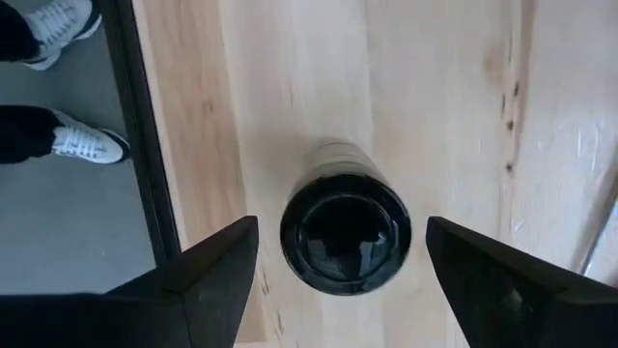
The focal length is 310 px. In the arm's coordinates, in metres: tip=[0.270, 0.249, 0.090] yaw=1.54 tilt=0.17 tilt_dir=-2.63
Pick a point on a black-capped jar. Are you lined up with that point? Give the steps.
Black-capped jar: at (345, 232)
Going straight down, the gripper lands at: (344, 228)
Gap right in the image ≈ 0.000 m
Gap up in the image ≈ 0.001 m
Image right, in the arm's axes = (cos(yaw), sin(yaw)) = (cos(1.54), sin(1.54)) = (0.031, 1.000)
Image up, in the arm's axes = (-sin(yaw), cos(yaw)) = (-1.000, 0.031)
Move = gap right × image right + gap up × image up = 0.000 × (0.031, 1.000) + 0.001 × (-1.000, 0.031) = (-0.001, 0.000) m
New position = tip + move = (0.270, 0.249) + (-0.001, 0.000) = (0.269, 0.249) m
Distance to move = √((-0.001)² + 0.000²) = 0.001 m
Lined up (within 0.02 m)? 0.001 < 0.02, so yes
